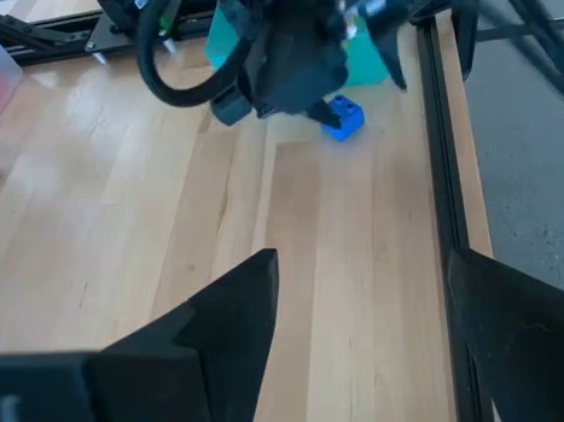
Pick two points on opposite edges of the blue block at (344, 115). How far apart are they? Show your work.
Actual size ≈ 4.0 cm
Edges: (331, 138), (353, 101)
Apparent size = √((353 − 331)² + (138 − 101)²) = 43 px
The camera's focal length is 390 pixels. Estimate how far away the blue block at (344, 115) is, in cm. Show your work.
Distance = focal length × actual size / apparent size = 390 × 4.0 / 43 = 36.3 cm
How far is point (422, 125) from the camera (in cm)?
36.9
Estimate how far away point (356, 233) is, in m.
0.33
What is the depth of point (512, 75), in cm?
134.6
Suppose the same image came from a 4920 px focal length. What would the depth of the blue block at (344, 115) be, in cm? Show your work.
Distance = focal length × actual size / apparent size = 4920 × 4.0 / 43 = 457.7 cm
